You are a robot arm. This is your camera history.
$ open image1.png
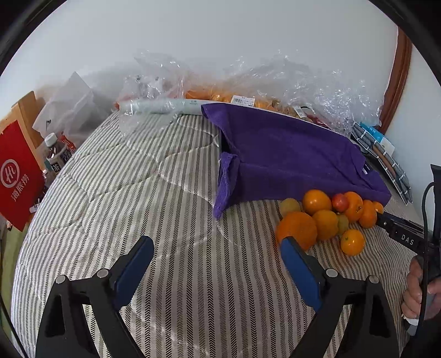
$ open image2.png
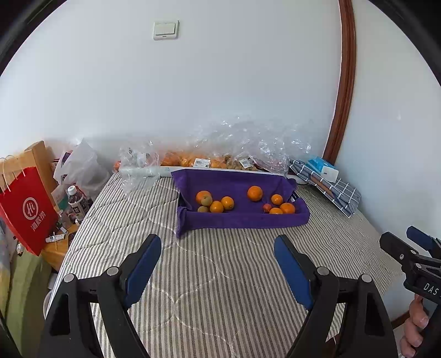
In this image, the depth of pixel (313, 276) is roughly 2.7 inches.
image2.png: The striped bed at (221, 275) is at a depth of 10.5 inches.
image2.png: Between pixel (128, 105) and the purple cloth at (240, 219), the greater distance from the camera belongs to pixel (128, 105).
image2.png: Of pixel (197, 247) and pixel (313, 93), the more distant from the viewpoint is pixel (313, 93).
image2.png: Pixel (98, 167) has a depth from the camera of 21.1 inches.
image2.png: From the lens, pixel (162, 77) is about 18.8 inches away.
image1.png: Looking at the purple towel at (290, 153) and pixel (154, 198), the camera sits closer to pixel (154, 198).
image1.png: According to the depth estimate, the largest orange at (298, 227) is 5.3 inches from the camera.
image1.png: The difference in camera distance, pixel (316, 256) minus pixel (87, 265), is 1.4 inches.
